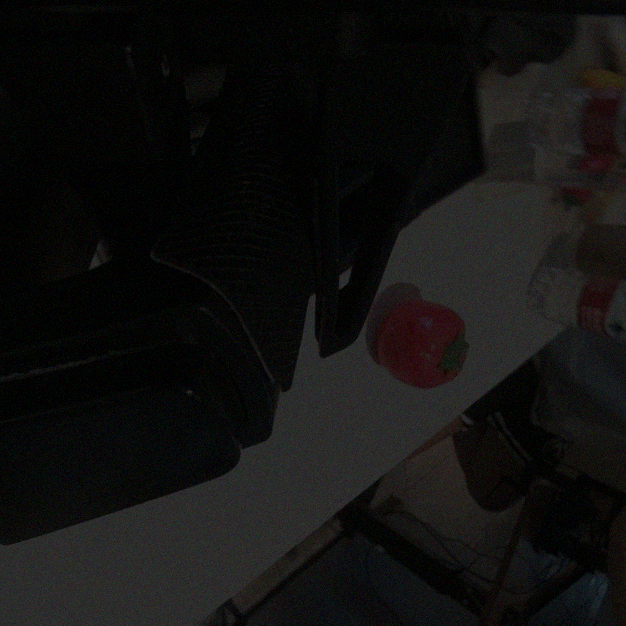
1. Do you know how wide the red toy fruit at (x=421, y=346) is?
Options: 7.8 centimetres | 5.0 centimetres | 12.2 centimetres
7.8 centimetres
